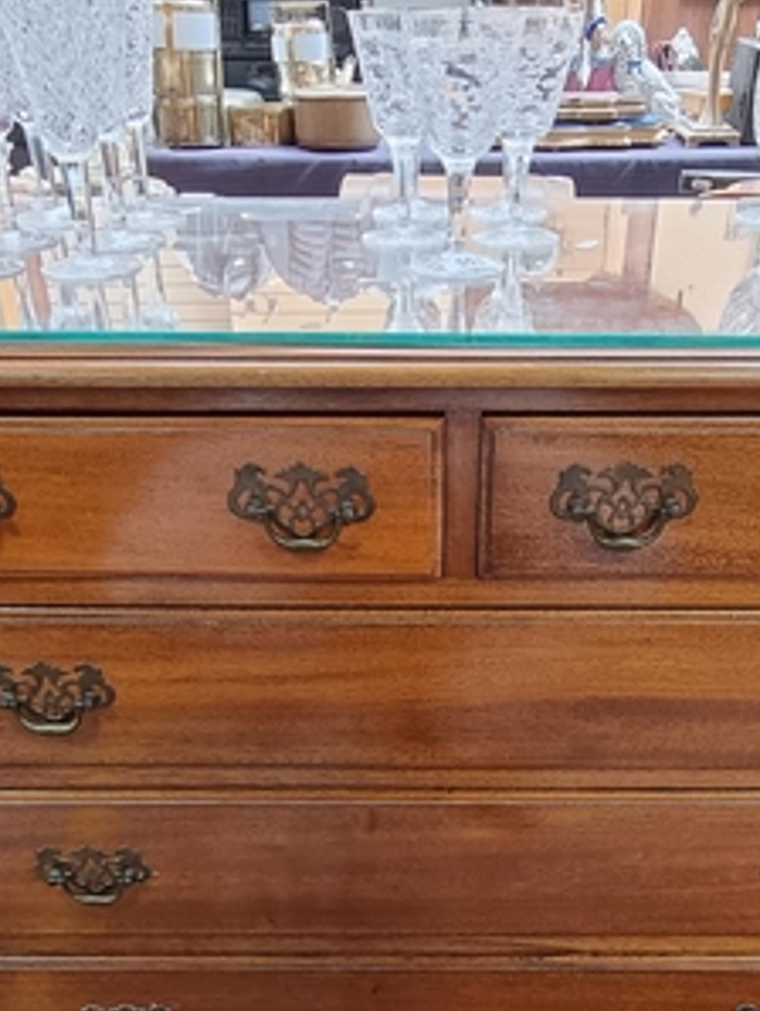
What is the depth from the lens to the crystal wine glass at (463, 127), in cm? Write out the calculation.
Edges: (464, 8), (464, 277)
Actual span parallel to the image plane ≈ 25.1 cm
Span in the image = 277 − 8 = 269 px
Focal length ≈ 1040 px
Depth = focal length × actual span ÷ span in the image = 1040 × 25.1 ÷ 269 = 97.0 cm
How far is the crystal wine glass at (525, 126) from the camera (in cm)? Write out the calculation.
Edges: (528, 7), (536, 218)
Actual span parallel to the image plane ≈ 20.0 cm
Span in the image = √((536 − 528)² + (218 − 7)²) = 211 px
Depth = focal length × actual span ÷ span in the image = 1040 × 20.0 ÷ 211 = 98.6 cm
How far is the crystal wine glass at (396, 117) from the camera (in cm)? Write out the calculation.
Edges: (380, 9), (408, 224)
Actual span parallel to the image plane ≈ 20.8 cm
Span in the image = √((408 − 380)² + (224 − 9)²) = 217 px
Depth = focal length × actual span ÷ span in the image = 1040 × 20.8 ÷ 217 = 99.7 cm
